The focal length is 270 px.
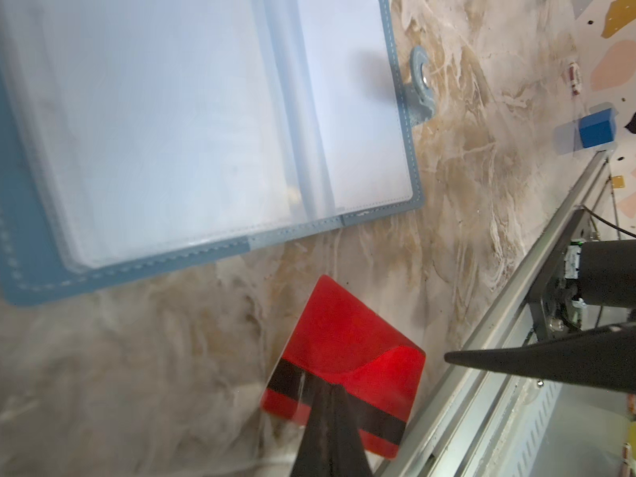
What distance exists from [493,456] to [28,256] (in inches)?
10.73

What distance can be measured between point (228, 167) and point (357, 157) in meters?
0.06

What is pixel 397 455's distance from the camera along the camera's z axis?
0.440ft

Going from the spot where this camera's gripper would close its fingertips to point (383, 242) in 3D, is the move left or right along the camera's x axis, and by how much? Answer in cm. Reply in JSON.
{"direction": "right", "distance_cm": 2.9}

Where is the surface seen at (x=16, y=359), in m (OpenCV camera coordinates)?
(-0.070, 0.026, 0.065)

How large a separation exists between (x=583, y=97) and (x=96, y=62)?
0.56m

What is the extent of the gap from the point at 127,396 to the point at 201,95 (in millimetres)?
85

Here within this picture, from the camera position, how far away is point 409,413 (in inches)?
5.45

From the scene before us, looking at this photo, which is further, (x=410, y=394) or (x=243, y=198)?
(x=410, y=394)

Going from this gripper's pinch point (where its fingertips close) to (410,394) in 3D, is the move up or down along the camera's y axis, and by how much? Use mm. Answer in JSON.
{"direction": "down", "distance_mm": 25}

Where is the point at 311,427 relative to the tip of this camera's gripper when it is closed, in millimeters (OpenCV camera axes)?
(-6, -4, -20)

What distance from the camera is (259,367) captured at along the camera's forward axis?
95 millimetres

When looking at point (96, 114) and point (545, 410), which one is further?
point (545, 410)

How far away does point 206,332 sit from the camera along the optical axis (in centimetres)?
8.7

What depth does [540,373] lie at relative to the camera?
106 mm

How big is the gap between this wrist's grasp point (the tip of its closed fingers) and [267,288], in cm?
4.3

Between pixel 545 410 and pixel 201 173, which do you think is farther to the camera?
pixel 545 410

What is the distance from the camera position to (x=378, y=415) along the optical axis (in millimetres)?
126

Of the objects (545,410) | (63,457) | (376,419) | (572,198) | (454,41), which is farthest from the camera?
(572,198)

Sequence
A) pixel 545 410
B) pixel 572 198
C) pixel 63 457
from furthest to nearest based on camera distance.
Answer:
pixel 572 198 > pixel 545 410 > pixel 63 457

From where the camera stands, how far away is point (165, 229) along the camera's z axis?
80 mm

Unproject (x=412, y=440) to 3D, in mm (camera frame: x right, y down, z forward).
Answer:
(51, 103, 140)

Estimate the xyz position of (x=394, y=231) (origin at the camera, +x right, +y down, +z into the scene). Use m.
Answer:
(0.041, -0.003, 0.139)

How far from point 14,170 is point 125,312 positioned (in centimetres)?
3.9

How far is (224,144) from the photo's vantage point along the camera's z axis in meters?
0.09

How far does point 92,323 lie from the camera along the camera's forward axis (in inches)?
2.84

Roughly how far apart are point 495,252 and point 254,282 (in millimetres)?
194
